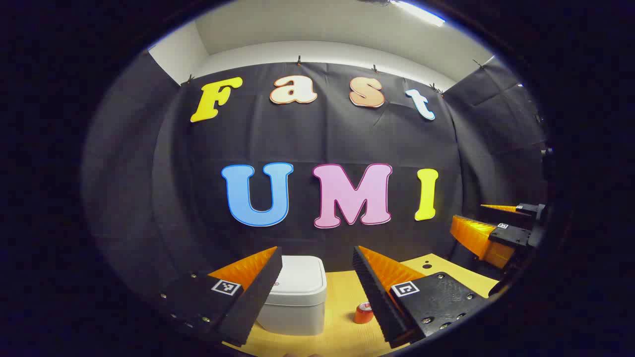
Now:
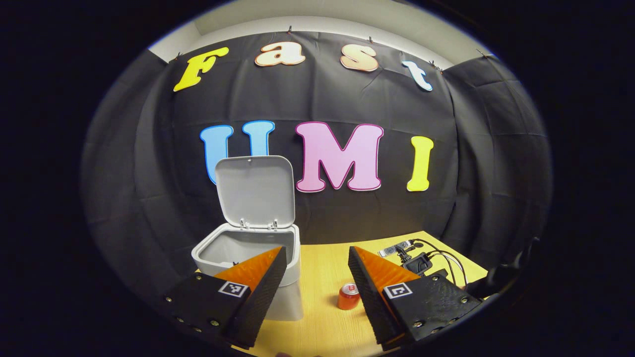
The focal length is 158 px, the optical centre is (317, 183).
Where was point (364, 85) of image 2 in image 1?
[373, 122]
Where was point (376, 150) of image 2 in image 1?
[386, 188]
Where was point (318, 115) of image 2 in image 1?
[332, 157]
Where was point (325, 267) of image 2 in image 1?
[342, 293]
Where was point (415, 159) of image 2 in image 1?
[422, 190]
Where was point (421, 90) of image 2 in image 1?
[425, 121]
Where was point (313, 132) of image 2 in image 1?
[329, 174]
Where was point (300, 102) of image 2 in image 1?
[315, 144]
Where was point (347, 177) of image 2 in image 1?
[360, 214]
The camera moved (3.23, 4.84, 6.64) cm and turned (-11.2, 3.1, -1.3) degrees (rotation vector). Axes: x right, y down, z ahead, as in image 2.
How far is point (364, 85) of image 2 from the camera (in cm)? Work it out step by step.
Same point in image 1: (373, 122)
Lens distortion: too large to triangulate
Estimated depth ≈ 56.3 cm
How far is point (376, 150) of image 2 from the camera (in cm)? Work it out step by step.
Same point in image 1: (386, 188)
Lens distortion: small
Corrected for the turn = (386, 188) rotated by (11.2, -3.1, 1.3) degrees = (377, 159)
Shift in y = 159 − 150 = 9 px, too small to triangulate
Estimated depth ≈ 62.4 cm
